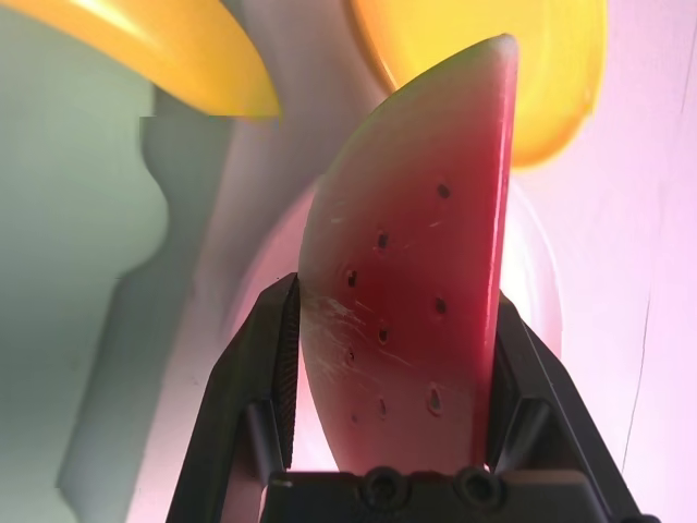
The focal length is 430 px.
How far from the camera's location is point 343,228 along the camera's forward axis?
105mm

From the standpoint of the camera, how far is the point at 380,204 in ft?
0.31

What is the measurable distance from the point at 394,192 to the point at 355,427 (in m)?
0.06

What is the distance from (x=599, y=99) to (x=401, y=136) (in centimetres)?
28.8

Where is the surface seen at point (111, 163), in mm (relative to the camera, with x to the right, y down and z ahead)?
(-74, -31, 136)

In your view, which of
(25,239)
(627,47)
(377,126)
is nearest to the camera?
(377,126)

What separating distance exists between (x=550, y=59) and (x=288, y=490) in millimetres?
280

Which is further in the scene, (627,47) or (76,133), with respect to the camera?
(627,47)

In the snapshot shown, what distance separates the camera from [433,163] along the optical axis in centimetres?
8.4

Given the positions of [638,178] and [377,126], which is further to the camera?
[638,178]

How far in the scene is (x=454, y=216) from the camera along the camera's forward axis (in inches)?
3.20

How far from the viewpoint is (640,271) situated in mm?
339

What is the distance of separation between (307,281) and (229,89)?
0.250 ft

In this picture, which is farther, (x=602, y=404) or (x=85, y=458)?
(x=602, y=404)

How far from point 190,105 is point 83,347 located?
0.09m

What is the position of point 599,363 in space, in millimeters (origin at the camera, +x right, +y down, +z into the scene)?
(185, 74, 306)

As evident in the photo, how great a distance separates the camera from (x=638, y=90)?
0.33 meters

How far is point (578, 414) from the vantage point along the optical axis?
77 millimetres

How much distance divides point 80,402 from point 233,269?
0.06 m

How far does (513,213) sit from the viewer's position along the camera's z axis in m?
0.23

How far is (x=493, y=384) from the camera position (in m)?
0.09

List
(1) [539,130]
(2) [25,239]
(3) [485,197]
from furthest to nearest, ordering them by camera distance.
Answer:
(1) [539,130] > (2) [25,239] > (3) [485,197]

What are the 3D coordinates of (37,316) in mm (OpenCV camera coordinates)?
(-90, 16, 126)
